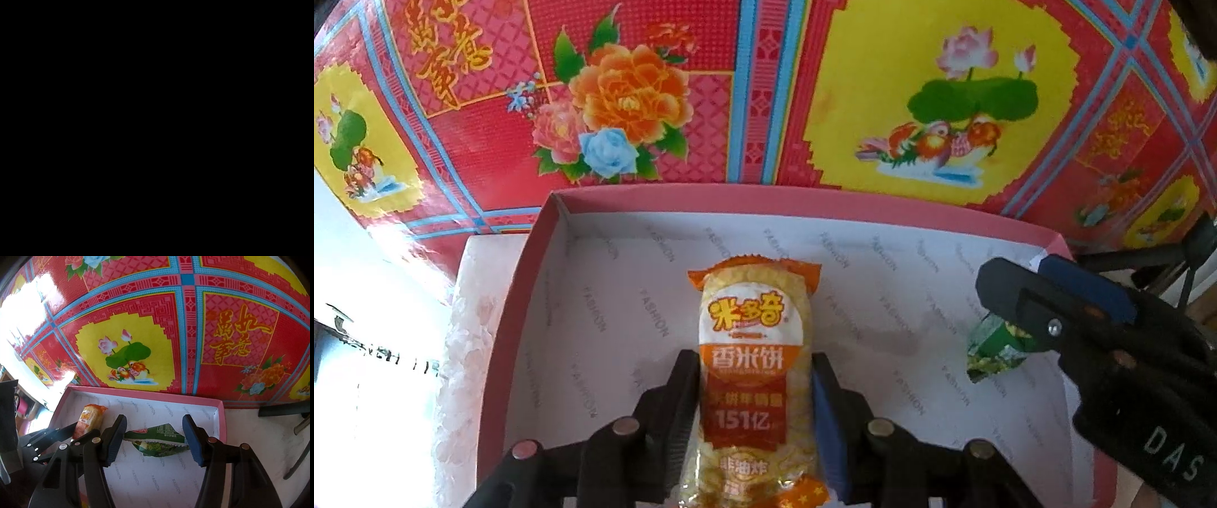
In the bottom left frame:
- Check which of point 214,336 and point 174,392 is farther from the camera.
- The more distant is point 174,392.
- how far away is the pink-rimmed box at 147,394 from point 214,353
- About 10.0 cm, straight-line.
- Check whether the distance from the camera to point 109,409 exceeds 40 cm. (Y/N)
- N
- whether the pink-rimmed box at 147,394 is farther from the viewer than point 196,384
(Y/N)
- Y
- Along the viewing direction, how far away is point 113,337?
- Its depth is about 9.8 cm.
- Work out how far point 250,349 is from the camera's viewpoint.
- The depth is 7.5 cm.
